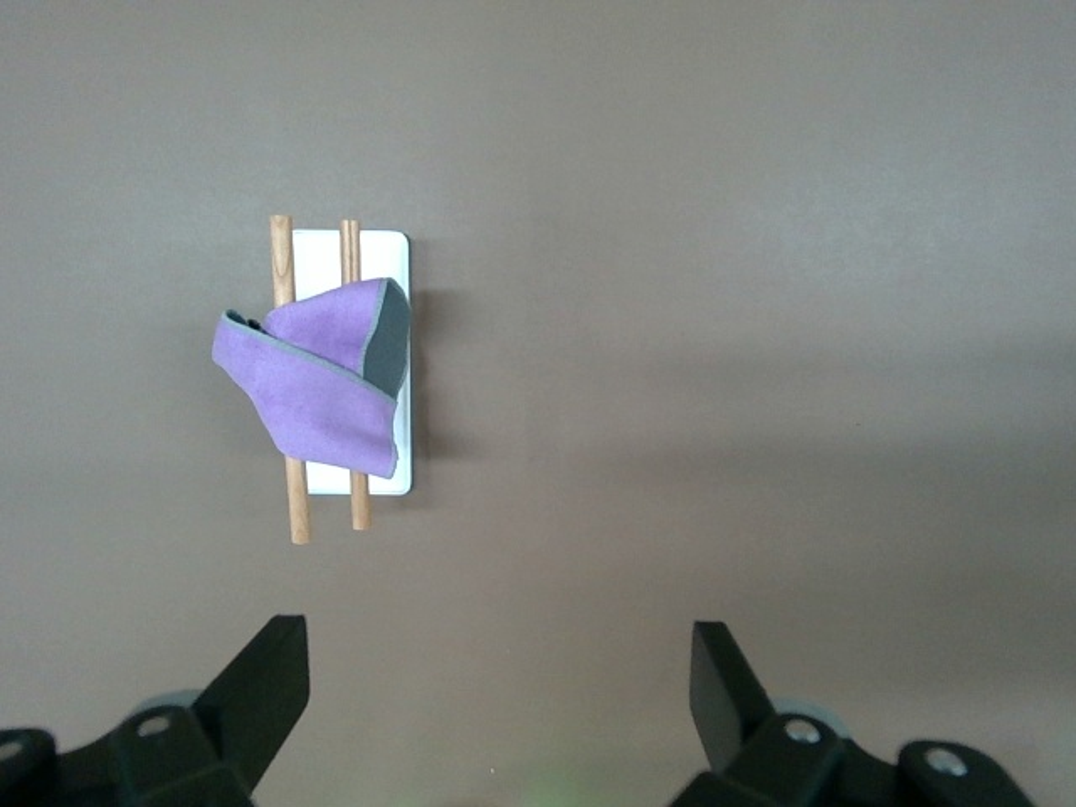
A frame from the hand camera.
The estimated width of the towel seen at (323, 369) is 0.139 m.
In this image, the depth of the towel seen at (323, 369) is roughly 0.468 m.
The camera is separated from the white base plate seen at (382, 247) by 0.572 m.
